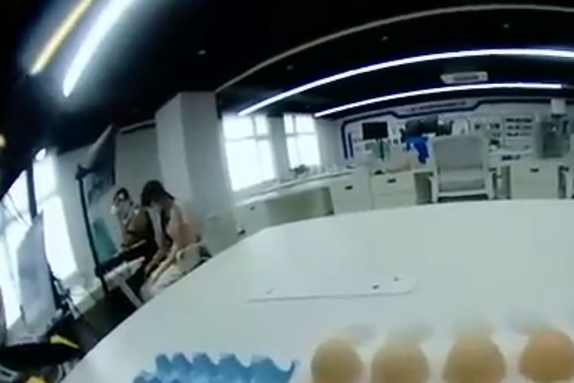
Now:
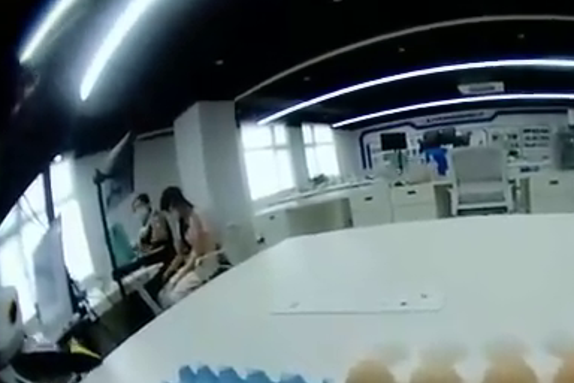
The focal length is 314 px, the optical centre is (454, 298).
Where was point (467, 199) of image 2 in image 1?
[447, 187]
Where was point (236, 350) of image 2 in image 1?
[212, 337]
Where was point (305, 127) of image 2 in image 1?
[287, 117]
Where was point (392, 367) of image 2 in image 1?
[358, 347]
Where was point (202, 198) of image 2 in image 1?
[183, 190]
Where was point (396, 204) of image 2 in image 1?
[377, 192]
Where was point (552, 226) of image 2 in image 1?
[529, 212]
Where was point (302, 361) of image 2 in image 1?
[274, 345]
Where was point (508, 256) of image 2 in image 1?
[484, 240]
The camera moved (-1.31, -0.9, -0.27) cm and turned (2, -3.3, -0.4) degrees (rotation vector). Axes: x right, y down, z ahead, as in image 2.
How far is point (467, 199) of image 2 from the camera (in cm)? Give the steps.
In image 1: (447, 187)
Lens distortion: small
Without the rotation = (447, 187) rotated by (-2, 3.3, 0.4) degrees = (466, 199)
Parallax in x = 466 − 467 = -1 px, too small to triangulate
Estimated depth ≈ 244.4 cm
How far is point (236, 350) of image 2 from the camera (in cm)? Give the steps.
In image 1: (212, 337)
Lens distortion: too large to triangulate
Estimated depth ≈ 36.6 cm
